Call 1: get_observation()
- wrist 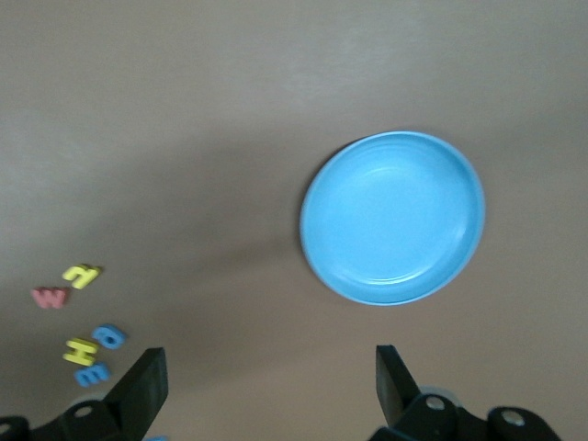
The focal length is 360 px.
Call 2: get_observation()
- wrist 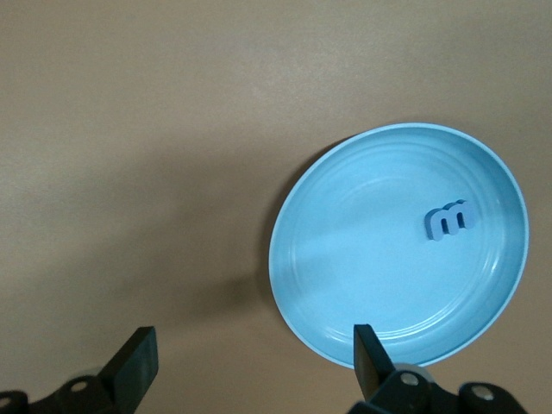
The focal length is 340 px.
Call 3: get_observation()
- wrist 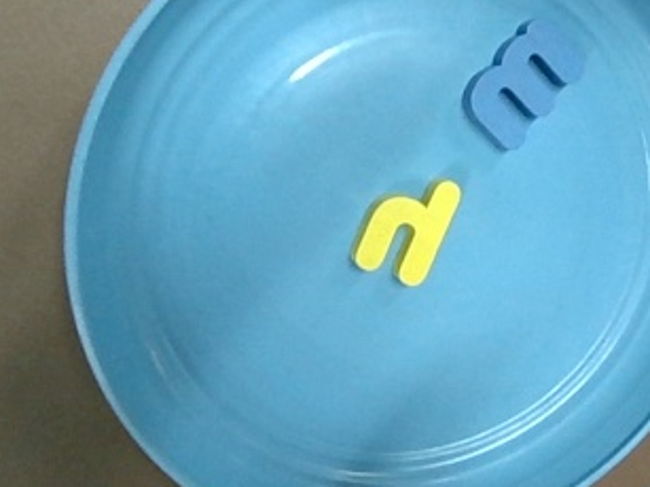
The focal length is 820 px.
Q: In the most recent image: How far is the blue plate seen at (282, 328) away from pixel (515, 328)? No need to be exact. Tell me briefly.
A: Best guess: 74 millimetres.
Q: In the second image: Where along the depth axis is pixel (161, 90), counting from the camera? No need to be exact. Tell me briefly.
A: Looks like 232 millimetres.
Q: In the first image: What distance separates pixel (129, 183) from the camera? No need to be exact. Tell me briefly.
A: Pixel (129, 183) sits about 383 millimetres away.
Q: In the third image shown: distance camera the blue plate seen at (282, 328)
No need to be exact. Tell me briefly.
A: Roughly 250 millimetres from the viewpoint.
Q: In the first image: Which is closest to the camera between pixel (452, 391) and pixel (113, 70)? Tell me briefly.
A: It looks like pixel (113, 70) is nearer.
